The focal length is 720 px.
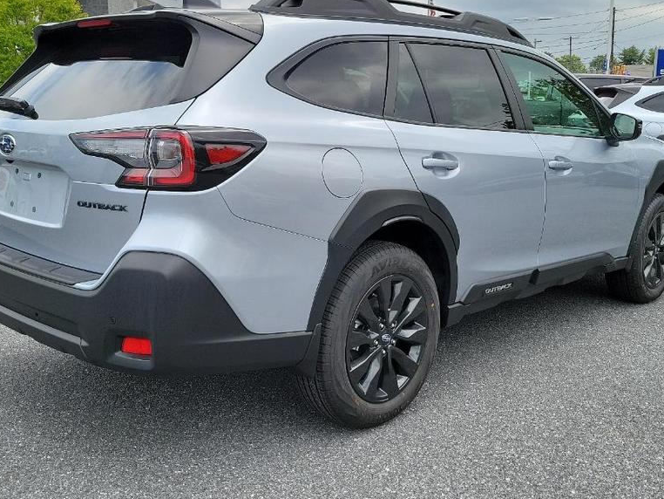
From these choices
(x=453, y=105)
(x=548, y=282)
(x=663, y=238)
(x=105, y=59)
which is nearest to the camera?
(x=105, y=59)

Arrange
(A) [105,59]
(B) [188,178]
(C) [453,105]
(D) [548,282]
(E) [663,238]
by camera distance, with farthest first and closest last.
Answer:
(E) [663,238], (D) [548,282], (C) [453,105], (A) [105,59], (B) [188,178]

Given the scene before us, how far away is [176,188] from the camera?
2.38 m

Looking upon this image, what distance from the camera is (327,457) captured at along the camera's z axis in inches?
114

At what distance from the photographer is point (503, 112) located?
12.3 feet

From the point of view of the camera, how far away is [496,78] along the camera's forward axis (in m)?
3.78

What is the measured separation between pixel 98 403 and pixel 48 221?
1.02 meters

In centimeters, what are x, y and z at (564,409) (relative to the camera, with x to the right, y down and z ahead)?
(107, 74, 336)

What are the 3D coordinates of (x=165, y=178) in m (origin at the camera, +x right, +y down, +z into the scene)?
(-0.56, -0.24, 2.38)

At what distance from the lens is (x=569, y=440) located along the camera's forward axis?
10.0 feet

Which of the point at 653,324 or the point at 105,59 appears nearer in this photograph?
the point at 105,59

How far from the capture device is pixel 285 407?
10.9 feet

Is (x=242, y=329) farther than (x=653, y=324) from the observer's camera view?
No

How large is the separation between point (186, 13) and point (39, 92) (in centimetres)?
80

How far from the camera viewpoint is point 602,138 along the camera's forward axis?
14.5ft

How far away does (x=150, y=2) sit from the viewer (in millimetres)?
39535

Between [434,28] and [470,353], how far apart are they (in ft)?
5.91

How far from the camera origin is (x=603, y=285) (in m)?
5.64

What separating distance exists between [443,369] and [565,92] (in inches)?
71.8

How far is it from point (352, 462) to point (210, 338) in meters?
0.81

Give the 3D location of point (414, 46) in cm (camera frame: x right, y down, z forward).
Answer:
(39, -96, 337)

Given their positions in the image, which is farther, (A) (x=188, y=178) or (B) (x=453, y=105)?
(B) (x=453, y=105)

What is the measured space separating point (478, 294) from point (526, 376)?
56 cm
